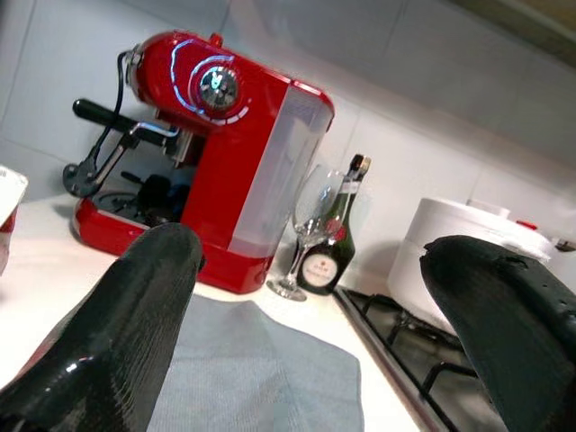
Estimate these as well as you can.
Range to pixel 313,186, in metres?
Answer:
0.580
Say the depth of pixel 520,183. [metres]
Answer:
0.784
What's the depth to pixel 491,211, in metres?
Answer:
0.530
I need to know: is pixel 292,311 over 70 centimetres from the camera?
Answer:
nope
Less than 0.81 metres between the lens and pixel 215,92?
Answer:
yep
